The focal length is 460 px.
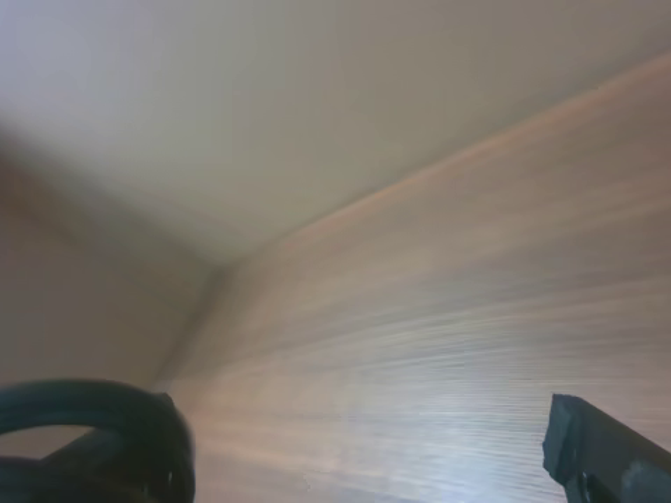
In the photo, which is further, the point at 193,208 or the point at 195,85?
the point at 193,208

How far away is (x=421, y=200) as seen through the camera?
0.544m

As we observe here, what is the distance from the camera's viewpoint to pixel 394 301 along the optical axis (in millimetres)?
464

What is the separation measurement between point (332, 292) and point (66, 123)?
0.570 m

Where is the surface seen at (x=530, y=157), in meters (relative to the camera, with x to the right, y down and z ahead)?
(0.192, -0.093, 0.430)

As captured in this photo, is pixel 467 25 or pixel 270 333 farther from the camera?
pixel 270 333

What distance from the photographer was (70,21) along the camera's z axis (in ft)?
1.999

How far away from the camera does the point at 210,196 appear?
0.834 metres

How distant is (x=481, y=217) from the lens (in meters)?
0.436

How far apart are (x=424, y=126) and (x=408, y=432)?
359mm

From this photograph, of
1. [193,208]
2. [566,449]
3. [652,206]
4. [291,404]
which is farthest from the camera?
[193,208]

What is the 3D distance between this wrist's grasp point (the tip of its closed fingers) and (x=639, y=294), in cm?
25.2

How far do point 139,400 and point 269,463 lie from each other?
1.414 feet

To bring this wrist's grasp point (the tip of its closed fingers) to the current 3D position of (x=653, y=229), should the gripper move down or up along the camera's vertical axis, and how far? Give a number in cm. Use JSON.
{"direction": "up", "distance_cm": 4.9}

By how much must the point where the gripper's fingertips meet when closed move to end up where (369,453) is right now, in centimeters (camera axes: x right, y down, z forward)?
(2.1, 13.1, 27.5)

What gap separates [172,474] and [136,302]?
0.938 meters

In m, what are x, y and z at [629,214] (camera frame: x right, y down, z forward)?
(0.210, -0.027, 0.306)

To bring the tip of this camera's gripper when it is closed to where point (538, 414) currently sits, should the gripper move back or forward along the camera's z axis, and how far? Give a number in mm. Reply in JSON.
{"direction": "forward", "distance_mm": 181}

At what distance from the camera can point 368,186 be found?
2.192ft

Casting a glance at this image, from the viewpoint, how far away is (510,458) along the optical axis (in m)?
0.273

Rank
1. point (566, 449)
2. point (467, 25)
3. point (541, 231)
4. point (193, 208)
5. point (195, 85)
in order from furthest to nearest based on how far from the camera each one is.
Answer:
point (193, 208) > point (195, 85) > point (467, 25) > point (541, 231) > point (566, 449)

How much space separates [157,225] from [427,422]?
31.74 inches

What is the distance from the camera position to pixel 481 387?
0.321 meters

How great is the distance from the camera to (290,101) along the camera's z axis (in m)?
0.591

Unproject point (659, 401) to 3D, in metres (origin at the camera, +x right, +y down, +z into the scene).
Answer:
(0.172, 0.080, 0.227)

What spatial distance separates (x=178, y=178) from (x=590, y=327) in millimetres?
721

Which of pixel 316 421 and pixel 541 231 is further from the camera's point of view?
pixel 316 421
